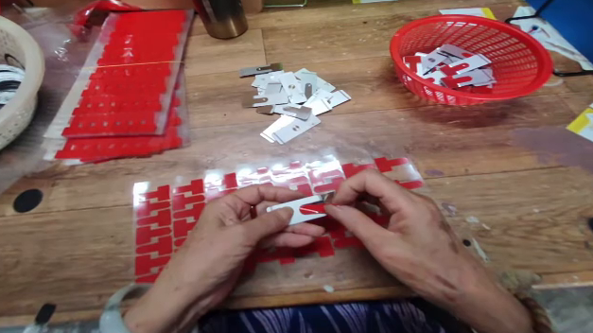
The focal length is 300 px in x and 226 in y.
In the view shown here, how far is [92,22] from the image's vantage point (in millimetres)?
461

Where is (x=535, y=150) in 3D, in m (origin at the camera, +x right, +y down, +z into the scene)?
(0.272, -0.028, 0.371)

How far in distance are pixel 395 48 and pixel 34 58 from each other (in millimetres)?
445

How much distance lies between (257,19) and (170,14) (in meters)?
0.154

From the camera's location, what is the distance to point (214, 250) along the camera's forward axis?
0.733 ft

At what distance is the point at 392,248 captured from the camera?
0.766 feet

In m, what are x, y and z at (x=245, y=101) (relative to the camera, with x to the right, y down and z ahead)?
(-0.069, -0.114, 0.389)

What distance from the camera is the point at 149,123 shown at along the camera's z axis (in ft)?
1.209

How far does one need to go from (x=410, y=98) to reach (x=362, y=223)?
9.55 inches

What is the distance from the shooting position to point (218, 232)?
0.234 m

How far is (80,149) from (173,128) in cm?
12.2

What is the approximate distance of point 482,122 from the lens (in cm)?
38.2

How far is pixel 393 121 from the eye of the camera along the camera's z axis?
1.251 ft

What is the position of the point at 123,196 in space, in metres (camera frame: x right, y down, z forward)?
(-0.202, 0.046, 0.358)

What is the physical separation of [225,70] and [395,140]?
26.7 centimetres

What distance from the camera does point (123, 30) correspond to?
430 millimetres

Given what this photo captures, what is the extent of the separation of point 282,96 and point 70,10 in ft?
1.579

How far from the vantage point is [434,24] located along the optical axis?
363mm
